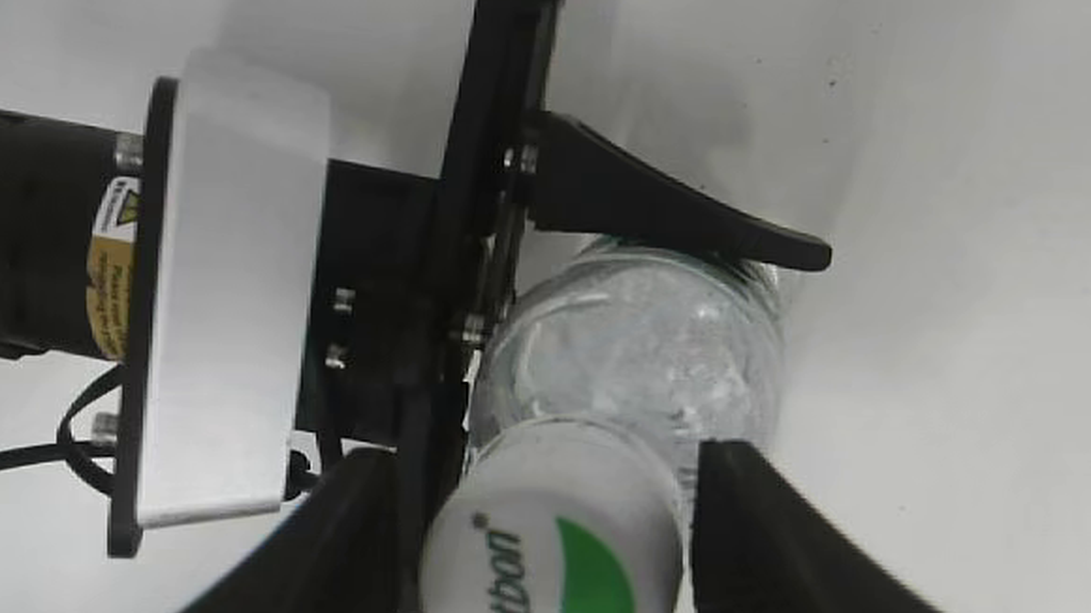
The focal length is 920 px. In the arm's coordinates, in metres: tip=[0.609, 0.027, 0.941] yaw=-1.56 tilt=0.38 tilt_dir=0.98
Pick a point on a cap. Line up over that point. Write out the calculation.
Cap: at (552, 595)
Going straight down, the gripper lands at: (547, 511)
Offset right in the picture ≈ 0.005 m
Offset up in the picture ≈ -0.003 m
Picture right, in the arm's axes = (cos(yaw), sin(yaw)) = (cos(-1.56), sin(-1.56)) = (0.011, -1.000)
Picture up, in the arm's axes = (-sin(yaw), cos(yaw)) = (1.000, 0.011)
Move = offset right · picture right + offset up · picture up = 0.005 · (0.011, -1.000) + (-0.003) · (1.000, 0.011) = (-0.003, -0.005) m
New position = tip + move = (0.609, 0.027) + (-0.003, -0.005) = (0.606, 0.022) m
Length of the move = √((-0.003)² + (-0.005)²) = 0.006 m
Lined up already (within 0.02 m)? 0.006 < 0.02, so yes
